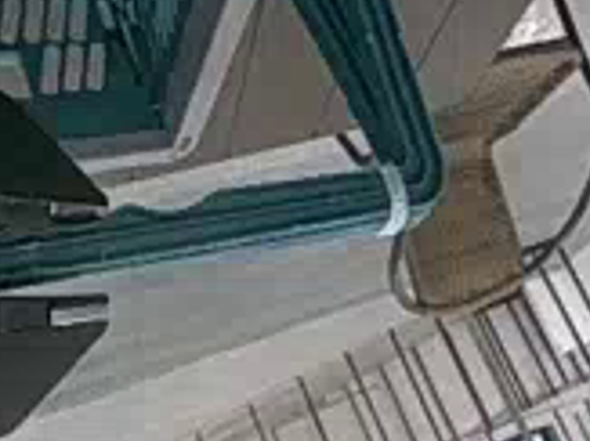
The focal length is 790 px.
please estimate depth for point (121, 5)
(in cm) I'd estimate 30.2cm.
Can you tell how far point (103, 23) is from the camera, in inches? Point (103, 23) sits about 12.1in away.
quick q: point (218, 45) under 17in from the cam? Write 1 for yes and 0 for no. 1
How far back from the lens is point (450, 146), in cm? It's about 186.8cm away.
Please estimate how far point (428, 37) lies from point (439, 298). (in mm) Somewhere around 1177mm.
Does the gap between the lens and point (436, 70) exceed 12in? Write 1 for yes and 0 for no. 1
